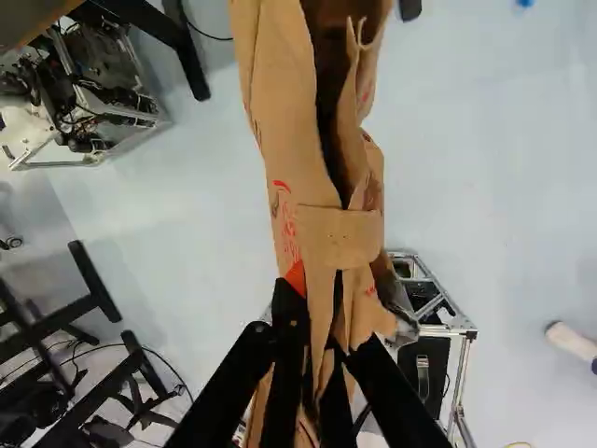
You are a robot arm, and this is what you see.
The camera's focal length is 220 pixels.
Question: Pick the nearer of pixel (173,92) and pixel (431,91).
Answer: pixel (431,91)

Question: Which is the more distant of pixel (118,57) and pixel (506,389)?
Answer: pixel (506,389)

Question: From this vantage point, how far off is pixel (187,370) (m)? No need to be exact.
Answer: approximately 1.56m

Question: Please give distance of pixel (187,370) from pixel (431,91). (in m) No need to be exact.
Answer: approximately 2.14m

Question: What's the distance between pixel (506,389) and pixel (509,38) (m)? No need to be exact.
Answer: approximately 1.67m

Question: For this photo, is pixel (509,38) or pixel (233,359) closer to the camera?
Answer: pixel (233,359)

